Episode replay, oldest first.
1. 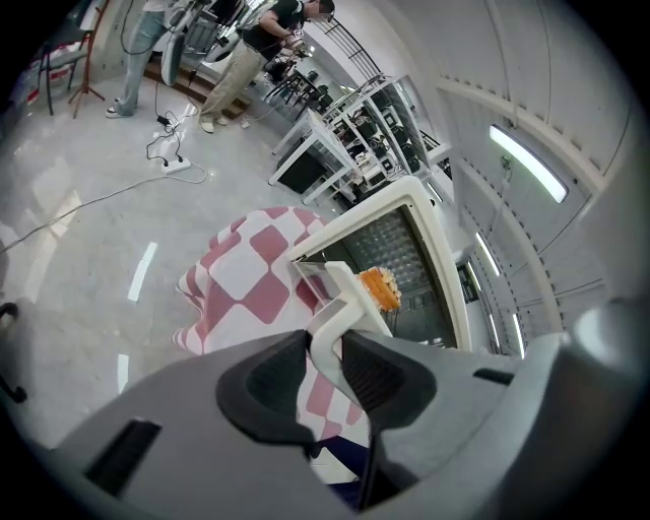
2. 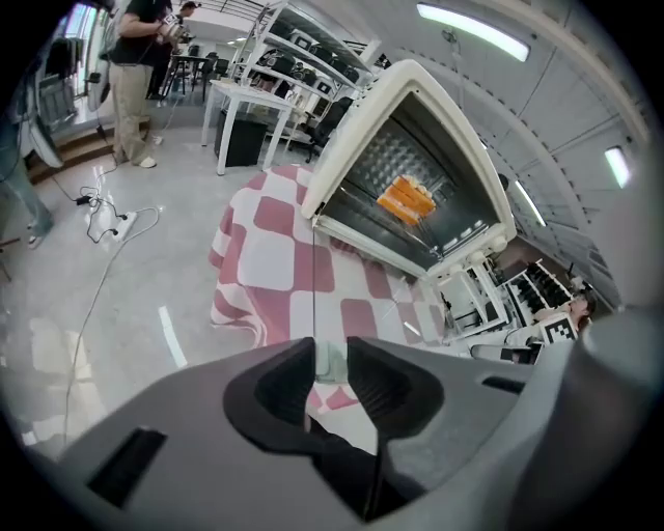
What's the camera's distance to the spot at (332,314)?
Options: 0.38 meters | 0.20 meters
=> 0.20 meters
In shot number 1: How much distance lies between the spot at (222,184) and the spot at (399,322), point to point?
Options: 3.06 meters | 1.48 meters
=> 1.48 meters
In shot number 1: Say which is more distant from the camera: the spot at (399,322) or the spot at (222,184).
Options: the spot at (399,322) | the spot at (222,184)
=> the spot at (222,184)
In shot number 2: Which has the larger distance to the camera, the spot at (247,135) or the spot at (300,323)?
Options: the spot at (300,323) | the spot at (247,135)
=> the spot at (247,135)
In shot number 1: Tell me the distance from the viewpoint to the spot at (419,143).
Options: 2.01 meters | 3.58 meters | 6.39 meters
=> 2.01 meters
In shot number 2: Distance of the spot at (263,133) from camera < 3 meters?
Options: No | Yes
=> Yes
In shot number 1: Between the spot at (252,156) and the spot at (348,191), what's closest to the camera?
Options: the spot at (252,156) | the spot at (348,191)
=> the spot at (252,156)
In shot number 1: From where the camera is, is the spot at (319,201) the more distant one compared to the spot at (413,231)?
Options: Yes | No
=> Yes
